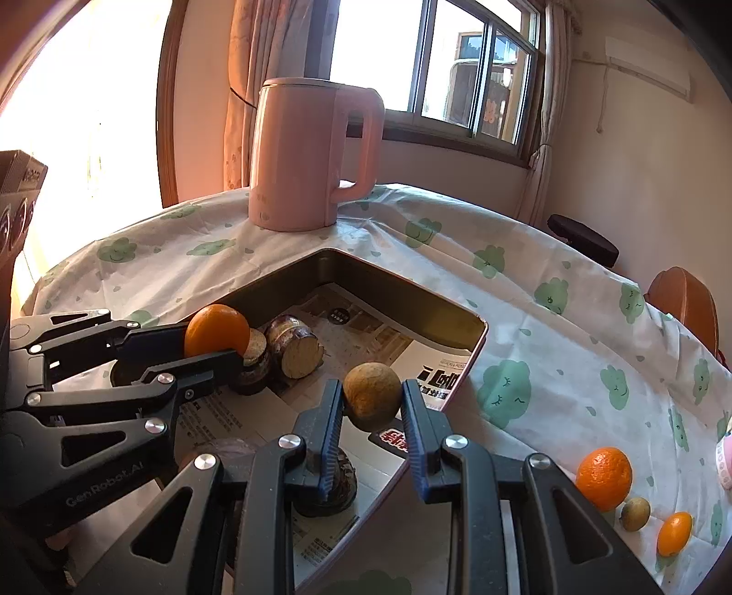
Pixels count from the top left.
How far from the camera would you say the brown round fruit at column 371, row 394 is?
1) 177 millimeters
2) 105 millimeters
2
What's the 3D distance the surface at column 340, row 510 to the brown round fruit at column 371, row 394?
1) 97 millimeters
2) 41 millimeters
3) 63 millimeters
3
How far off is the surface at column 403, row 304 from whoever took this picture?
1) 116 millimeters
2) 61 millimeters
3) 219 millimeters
3
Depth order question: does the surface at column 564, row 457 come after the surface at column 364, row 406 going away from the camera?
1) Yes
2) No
1
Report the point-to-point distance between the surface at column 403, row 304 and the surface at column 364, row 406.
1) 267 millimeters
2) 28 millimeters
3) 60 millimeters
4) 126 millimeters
4
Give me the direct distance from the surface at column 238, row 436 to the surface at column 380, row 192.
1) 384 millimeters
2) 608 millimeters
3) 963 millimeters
1
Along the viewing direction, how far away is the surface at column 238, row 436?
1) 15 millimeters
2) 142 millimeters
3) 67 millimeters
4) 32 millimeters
2
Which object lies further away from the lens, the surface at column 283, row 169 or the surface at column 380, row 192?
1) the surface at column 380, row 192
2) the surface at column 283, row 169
1
